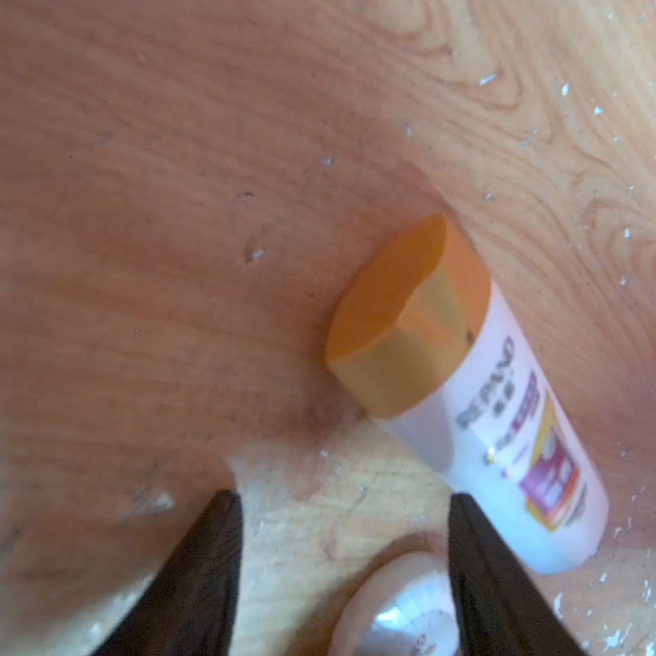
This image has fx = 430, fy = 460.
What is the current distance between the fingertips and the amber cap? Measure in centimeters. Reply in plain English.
The gap between the jaw tips and the amber cap is about 4.8 centimeters.
